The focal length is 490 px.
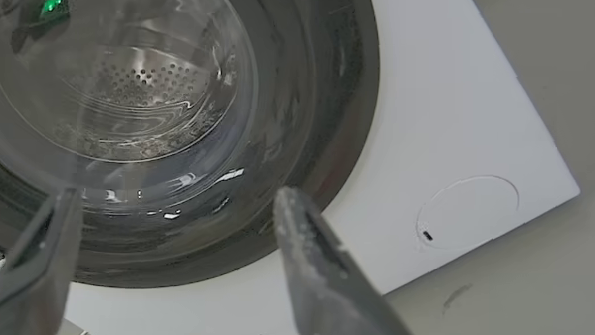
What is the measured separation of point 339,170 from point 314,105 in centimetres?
7.9

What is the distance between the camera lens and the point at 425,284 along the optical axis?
2.405ft

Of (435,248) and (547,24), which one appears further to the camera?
(547,24)

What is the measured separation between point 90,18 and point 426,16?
0.315 metres

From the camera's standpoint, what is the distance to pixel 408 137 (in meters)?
0.569

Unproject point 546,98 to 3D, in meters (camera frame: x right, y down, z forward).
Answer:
(0.357, -0.102, 0.832)

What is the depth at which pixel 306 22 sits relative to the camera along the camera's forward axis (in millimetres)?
430

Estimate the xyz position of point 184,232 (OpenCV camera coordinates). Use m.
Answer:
(-0.131, 0.075, 0.560)

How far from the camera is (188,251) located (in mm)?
567

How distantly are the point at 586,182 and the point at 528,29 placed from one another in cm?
36.3

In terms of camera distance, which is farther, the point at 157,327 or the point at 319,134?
the point at 157,327

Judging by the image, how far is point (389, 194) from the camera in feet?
2.005

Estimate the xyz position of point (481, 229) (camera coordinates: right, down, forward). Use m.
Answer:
(0.218, 0.076, 0.673)

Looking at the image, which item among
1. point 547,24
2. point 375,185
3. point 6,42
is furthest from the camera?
point 547,24

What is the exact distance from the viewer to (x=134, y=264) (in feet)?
1.848

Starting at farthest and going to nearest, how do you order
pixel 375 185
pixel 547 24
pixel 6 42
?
1. pixel 547 24
2. pixel 375 185
3. pixel 6 42

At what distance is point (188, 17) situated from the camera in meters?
0.460

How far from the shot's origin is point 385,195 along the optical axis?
0.612m

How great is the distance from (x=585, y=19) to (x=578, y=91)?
0.158 metres

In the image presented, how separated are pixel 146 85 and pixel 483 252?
0.491 metres

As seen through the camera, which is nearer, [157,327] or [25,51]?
[25,51]

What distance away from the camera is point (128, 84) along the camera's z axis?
50.0cm

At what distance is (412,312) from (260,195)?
12.14 inches
